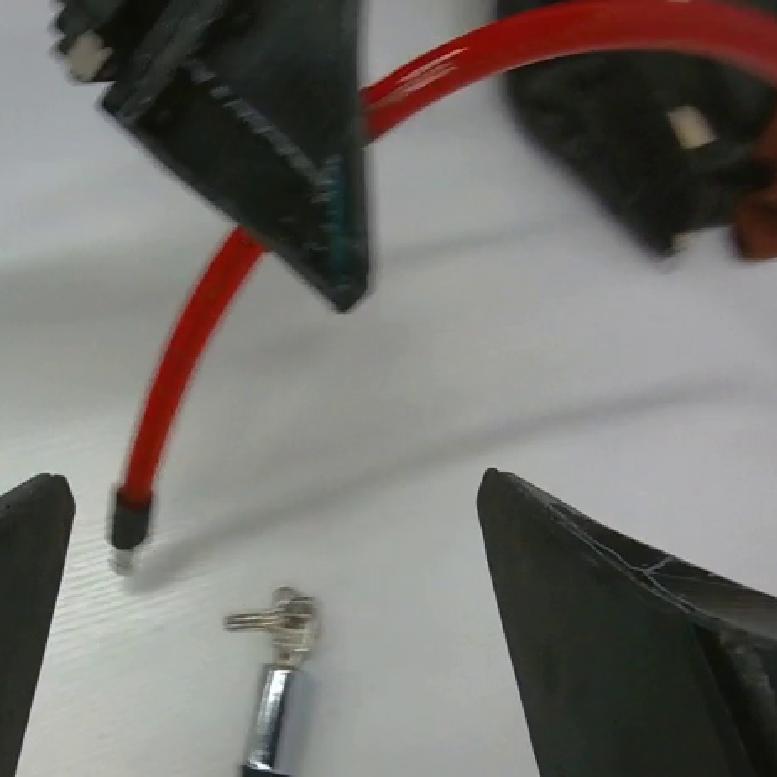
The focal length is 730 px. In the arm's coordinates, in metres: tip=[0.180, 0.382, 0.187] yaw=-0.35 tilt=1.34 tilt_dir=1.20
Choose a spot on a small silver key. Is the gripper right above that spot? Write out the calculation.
Small silver key: at (279, 618)
Spot straight below the gripper: (236, 627)
Gap right in the picture ≈ 0.019 m
Gap up in the picture ≈ 0.004 m
Picture right, in the arm's axes = (cos(yaw), sin(yaw)) = (cos(-0.35), sin(-0.35)) = (0.939, -0.343)
Picture up, in the arm's axes = (-sin(yaw), cos(yaw)) = (0.343, 0.939)
Move = gap right × picture right + gap up × picture up = 0.019 × (0.939, -0.343) + 0.004 × (0.343, 0.939) = (0.019, -0.003) m
New position = tip + move = (0.180, 0.382) + (0.019, -0.003) = (0.199, 0.379) m
Distance to move = √(0.019² + (-0.003)²) = 0.019 m
Lined up (within 0.02 m)? 0.019 < 0.02, so yes
